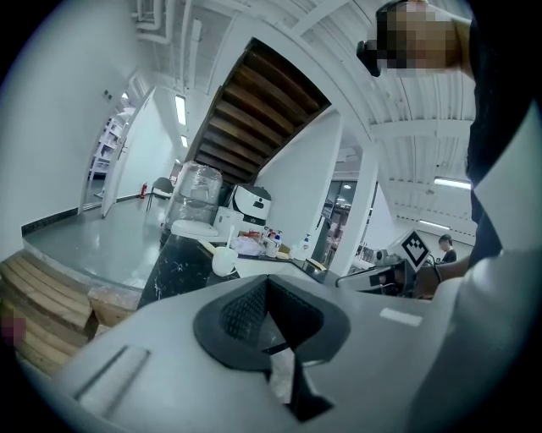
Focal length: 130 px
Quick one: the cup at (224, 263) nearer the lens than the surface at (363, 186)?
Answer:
yes
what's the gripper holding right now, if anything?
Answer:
Nothing that I can clearly see
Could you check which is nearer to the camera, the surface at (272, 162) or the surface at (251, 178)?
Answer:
the surface at (272, 162)
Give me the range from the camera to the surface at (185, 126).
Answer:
2.92 m
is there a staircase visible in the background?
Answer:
Yes, a wooden one
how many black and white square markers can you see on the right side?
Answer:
There is one black and white marker on the right.
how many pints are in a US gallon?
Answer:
8 pints
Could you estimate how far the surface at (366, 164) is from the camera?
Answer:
1.74 m
